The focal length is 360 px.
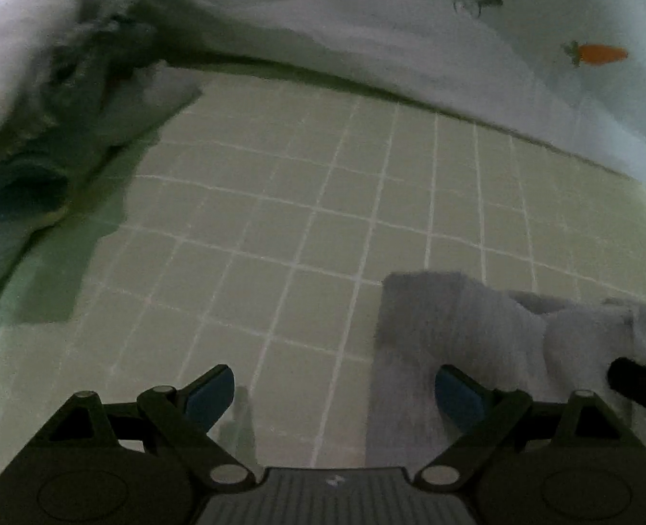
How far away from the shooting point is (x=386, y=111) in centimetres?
30.3

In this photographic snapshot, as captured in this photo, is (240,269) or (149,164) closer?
(240,269)

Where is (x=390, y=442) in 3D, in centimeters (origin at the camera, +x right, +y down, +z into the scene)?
(3.0, 7.9, 14.2)

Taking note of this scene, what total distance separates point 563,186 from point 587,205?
28 mm

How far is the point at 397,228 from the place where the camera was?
223mm

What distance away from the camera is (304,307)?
189mm

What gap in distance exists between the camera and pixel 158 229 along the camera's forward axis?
0.713 ft

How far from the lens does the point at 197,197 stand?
23.4 centimetres

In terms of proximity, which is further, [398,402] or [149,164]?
[149,164]

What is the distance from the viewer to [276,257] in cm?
20.7

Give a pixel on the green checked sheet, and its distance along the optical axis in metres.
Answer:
(335,205), 0.232 metres

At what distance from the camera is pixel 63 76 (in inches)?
5.99

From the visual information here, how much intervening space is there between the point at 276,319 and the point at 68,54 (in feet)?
0.693

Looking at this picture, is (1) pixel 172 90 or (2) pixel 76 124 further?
(1) pixel 172 90

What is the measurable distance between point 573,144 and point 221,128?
0.347m

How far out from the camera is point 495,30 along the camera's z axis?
0.269 metres

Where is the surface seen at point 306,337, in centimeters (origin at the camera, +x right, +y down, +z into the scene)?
(-0.8, 3.8, 17.9)

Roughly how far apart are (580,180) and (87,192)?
1.423ft
